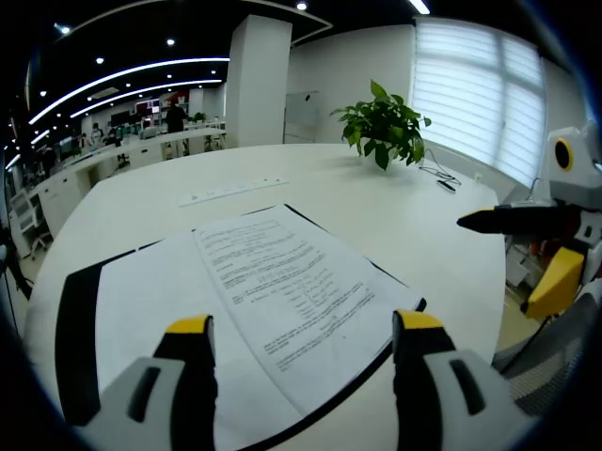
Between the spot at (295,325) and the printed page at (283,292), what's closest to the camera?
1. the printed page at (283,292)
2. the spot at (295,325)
2. the spot at (295,325)
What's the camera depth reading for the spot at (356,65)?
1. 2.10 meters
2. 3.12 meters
1. 2.10 meters
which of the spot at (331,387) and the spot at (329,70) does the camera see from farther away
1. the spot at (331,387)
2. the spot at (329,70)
2. the spot at (329,70)
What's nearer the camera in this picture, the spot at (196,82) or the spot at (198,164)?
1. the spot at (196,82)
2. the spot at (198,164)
2. the spot at (198,164)
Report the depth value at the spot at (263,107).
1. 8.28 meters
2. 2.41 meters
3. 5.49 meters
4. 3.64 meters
2. 2.41 meters
